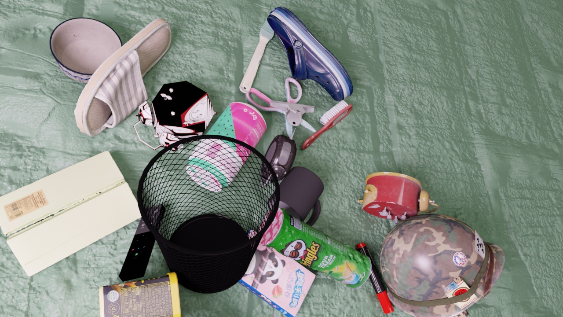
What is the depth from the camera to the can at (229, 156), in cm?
75.7
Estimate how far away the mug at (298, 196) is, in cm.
79.2
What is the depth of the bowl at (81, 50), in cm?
72.5
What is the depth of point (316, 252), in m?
0.71
